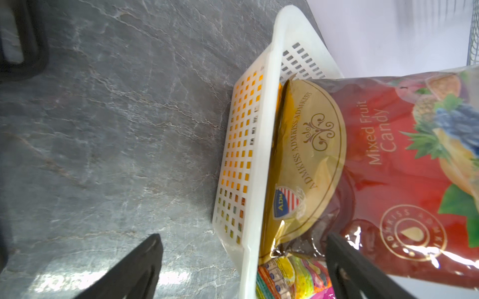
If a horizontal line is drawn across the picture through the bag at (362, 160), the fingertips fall below it.
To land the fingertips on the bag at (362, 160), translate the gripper 9.2 cm to the right, 2.2 cm up and 4.7 cm forward.
